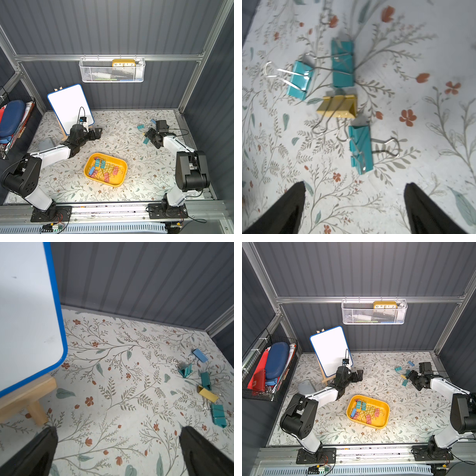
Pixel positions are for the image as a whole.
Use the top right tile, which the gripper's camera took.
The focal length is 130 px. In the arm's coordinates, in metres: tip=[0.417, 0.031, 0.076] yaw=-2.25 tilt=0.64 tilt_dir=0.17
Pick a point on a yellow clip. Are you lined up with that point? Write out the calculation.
Yellow clip: pixel (338, 109)
Where the gripper would land if lowered straight down: (385, 157)
Error right in the image ≈ -0.051 m
Error up in the image ≈ 0.052 m
Image right, in the arm's axes = (cos(yaw), sin(yaw)) = (cos(-2.25), sin(-2.25)) = (-0.628, -0.778)
Image up, in the arm's axes = (-sin(yaw), cos(yaw)) = (0.778, -0.628)
Move = error right * image right + error up * image up = -0.051 * (-0.628, -0.778) + 0.052 * (0.778, -0.628) = (0.072, 0.007) m
Target = tip + move = (0.417, 0.031) + (0.072, 0.007) = (0.489, 0.038) m
Length of the move = sqrt(0.072^2 + 0.007^2) = 0.072 m
Lined up (within 0.02 m)? 0.072 >= 0.02, so no
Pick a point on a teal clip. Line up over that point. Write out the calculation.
Teal clip: pixel (359, 148)
Where the gripper would land if lowered straight down: (385, 157)
Error right in the image ≈ -0.025 m
Error up in the image ≈ 0.011 m
Image right, in the arm's axes = (cos(yaw), sin(yaw)) = (cos(-2.25), sin(-2.25)) = (-0.628, -0.778)
Image up, in the arm's axes = (-sin(yaw), cos(yaw)) = (0.778, -0.628)
Move = error right * image right + error up * image up = -0.025 * (-0.628, -0.778) + 0.011 * (0.778, -0.628) = (0.024, 0.013) m
Target = tip + move = (0.417, 0.031) + (0.024, 0.013) = (0.441, 0.044) m
Length of the move = sqrt(0.024^2 + 0.013^2) = 0.027 m
Lined up before the move (within 0.02 m)? 0.027 >= 0.02, so no
